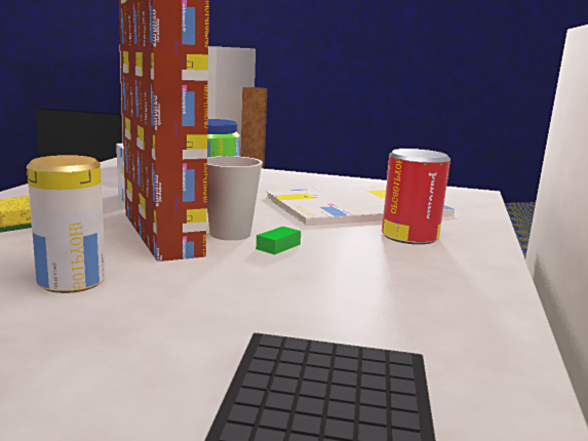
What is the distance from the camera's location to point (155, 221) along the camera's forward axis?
24.21 inches

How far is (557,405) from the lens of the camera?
40.7 centimetres

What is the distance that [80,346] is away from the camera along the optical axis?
43.8 cm

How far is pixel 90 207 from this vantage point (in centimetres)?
52.1

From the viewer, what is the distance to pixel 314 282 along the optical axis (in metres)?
0.59

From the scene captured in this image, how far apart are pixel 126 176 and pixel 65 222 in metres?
0.26

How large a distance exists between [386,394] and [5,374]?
10.41 inches

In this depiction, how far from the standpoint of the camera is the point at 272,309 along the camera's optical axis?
52.7cm

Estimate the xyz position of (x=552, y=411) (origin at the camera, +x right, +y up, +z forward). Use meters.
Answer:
(0.173, -0.129, 0.400)

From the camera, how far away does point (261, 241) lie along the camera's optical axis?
0.68 metres

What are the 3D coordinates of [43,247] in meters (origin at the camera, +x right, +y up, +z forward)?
(-0.231, -0.025, 0.516)

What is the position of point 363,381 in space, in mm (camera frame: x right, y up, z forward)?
(46, -107, 388)

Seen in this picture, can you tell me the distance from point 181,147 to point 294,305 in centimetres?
20.7

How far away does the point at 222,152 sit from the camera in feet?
2.80

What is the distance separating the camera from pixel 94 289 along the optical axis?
543mm
